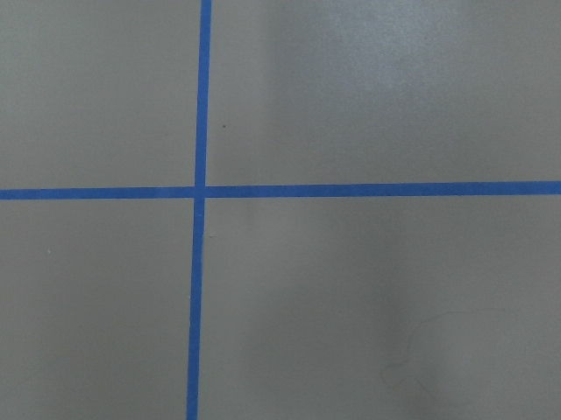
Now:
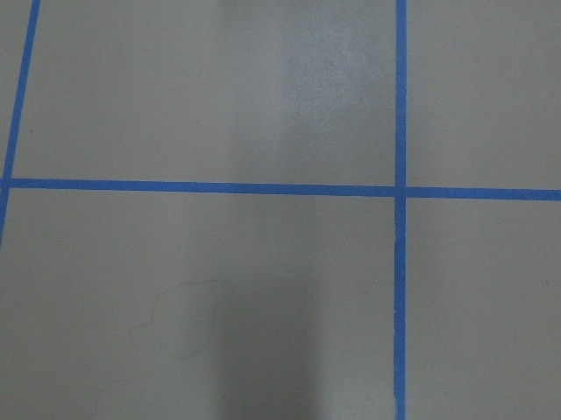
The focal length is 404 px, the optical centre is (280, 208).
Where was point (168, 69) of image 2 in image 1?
[396, 35]
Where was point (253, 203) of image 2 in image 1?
[535, 208]
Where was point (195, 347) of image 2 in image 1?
[468, 393]
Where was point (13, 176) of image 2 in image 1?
[207, 184]
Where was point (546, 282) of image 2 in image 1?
out of view
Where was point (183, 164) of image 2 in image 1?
[430, 160]
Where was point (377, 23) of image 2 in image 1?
out of view
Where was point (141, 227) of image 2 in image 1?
[380, 242]
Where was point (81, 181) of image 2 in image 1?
[294, 187]
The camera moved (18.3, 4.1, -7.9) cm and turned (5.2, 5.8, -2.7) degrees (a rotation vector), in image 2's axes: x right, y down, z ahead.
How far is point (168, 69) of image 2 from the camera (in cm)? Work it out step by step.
In image 1: (396, 35)
Lens distortion: small
Without the rotation = (396, 35) rotated by (-5.2, -5.8, 2.7) degrees = (356, 85)
Parallax in x = 356 - 168 = 188 px
Pixels from centre = 356 - 280 = 76 px
Depth = (focal length * move right - pixels from centre * move ahead) / parallax = (404 * 18.3 - 76 * (-7.9)) / 188 = (7393.2 - (-600.4)) / 188 = 7993.6 / 188 = 42.5 cm
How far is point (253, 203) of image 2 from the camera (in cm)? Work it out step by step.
In image 1: (535, 208)
Lens distortion: small
Without the rotation = (535, 208) rotated by (-5.2, -5.8, 2.7) degrees = (481, 254)
Parallax in x = 481 - 253 = 228 px
Pixels from centre = 481 - 280 = 201 px
Depth = (focal length * move right - pixels from centre * move ahead) / parallax = (404 * 18.3 - 201 * (-7.9)) / 228 = (7393.2 - (-1587.9)) / 228 = 8981.1 / 228 = 39.4 cm
